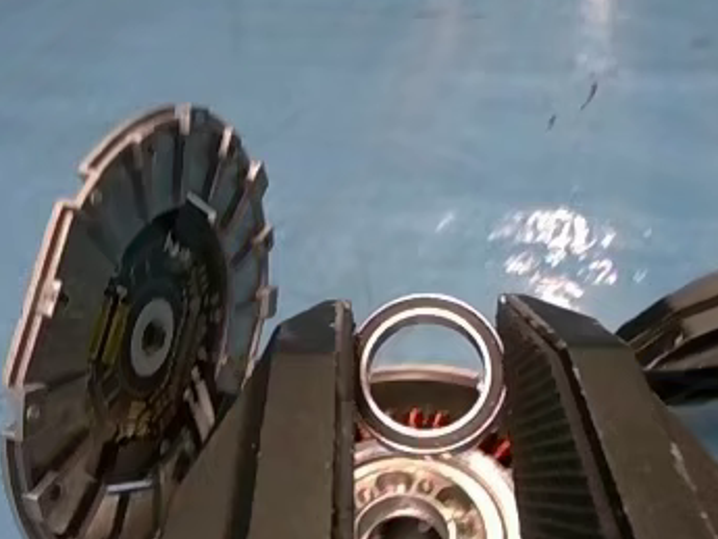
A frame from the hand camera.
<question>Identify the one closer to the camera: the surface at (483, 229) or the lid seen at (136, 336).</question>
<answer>the lid seen at (136, 336)</answer>
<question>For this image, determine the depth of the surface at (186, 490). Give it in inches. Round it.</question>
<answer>3 inches</answer>
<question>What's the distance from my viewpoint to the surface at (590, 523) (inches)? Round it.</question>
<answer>3 inches</answer>
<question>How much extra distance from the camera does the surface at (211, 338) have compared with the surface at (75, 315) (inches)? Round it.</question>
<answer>2 inches</answer>
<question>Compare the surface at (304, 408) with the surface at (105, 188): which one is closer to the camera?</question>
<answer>the surface at (304, 408)</answer>
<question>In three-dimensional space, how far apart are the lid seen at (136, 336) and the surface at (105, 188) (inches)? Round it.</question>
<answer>1 inch</answer>
